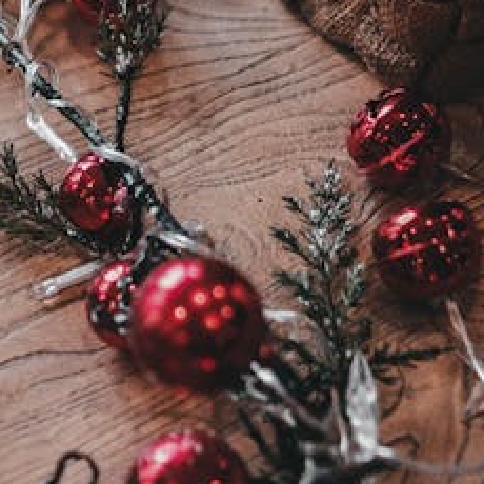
Question: In the real world, how wide is the red christmas ball ornament at pixel <196, 323>? In metres, please.
Answer: 0.030 metres.

